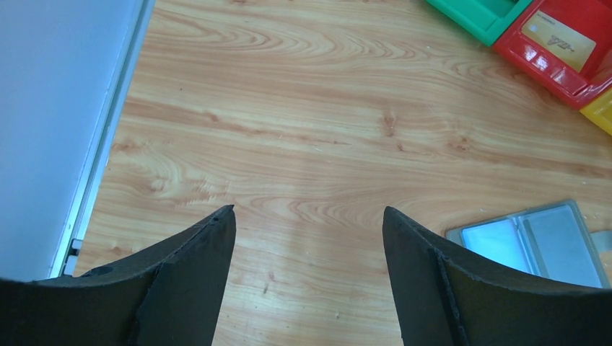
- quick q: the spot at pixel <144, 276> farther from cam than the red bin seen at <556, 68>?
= No
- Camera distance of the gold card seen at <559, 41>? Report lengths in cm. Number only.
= 38.5
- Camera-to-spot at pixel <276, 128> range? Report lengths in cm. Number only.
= 37.2
